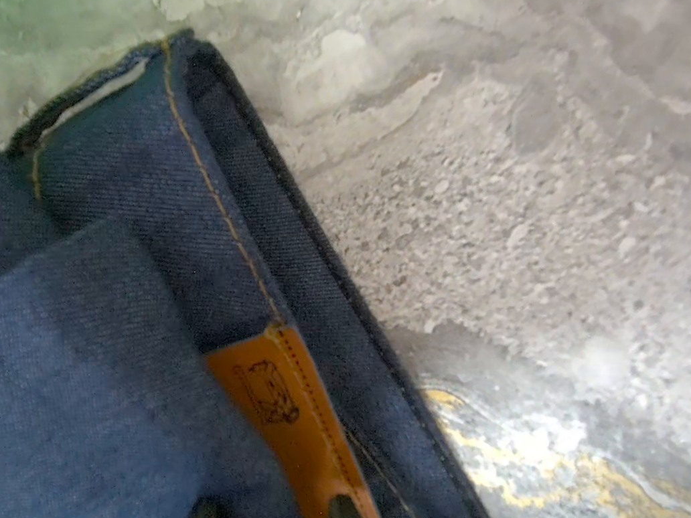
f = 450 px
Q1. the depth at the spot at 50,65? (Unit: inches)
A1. 4.7 in

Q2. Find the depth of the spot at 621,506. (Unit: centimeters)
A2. 12.5 cm

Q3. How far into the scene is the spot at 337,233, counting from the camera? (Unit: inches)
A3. 4.7 in

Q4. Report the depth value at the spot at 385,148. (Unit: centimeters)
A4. 11.5 cm

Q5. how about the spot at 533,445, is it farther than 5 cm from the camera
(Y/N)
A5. Y

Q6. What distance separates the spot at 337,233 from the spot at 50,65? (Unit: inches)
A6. 3.7 in

